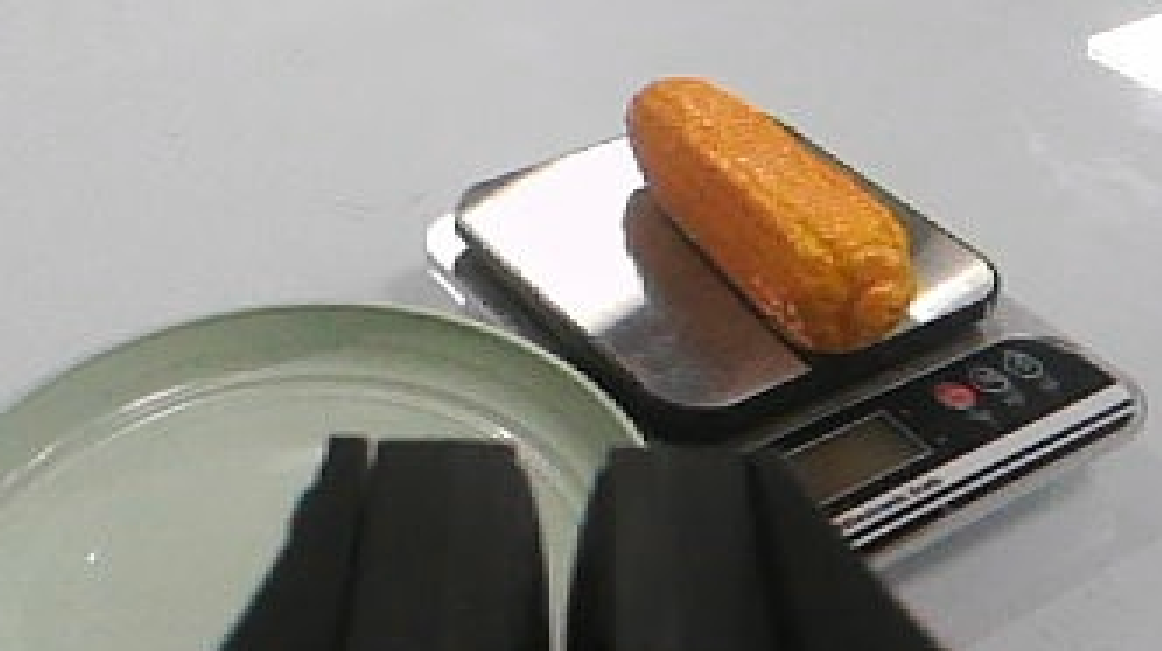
Query: Which side of the image has the corn in it, right or left?
A. right
B. left
Result: A.
Query: Would the corn be right of centre in a horizontally flipped copy of this image?
A. yes
B. no
Result: B.
Query: If you read the photo like a line of English text, does the plate at (96,540) come after or before the middle?
A. before
B. after
Result: A.
